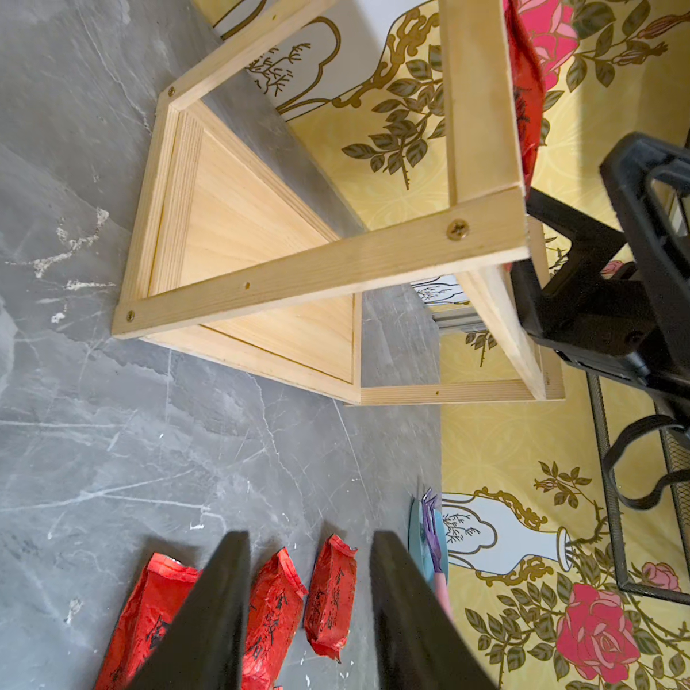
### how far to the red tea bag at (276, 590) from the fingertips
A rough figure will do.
My estimate: 26 cm.

